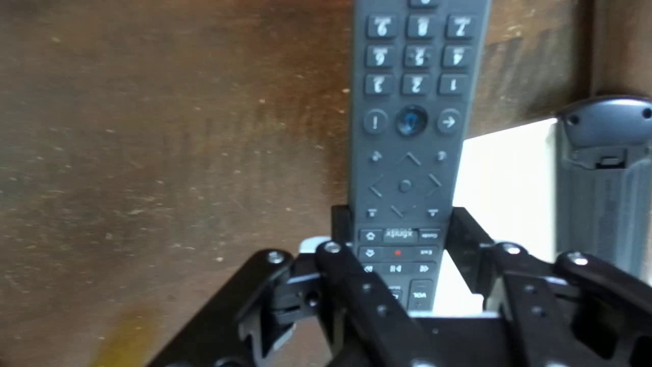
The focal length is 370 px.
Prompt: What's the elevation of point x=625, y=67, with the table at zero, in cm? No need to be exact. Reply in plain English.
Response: It's 2cm up.

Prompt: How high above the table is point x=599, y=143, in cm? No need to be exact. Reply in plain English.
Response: It's 4cm up.

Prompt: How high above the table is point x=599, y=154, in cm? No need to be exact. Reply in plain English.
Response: Its height is 4cm.

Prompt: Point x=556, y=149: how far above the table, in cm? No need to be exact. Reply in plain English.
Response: Its height is 2cm.

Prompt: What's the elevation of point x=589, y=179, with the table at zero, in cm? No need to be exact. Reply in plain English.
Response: It's 4cm up.

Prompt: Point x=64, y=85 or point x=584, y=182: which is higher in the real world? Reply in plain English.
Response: Point x=584, y=182 is higher.

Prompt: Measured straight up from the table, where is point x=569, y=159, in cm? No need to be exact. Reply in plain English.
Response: It's 3cm up.

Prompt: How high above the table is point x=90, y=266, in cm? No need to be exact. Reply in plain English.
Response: Its height is 0cm.

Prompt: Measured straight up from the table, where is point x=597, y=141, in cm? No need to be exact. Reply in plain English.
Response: It's 3cm up.

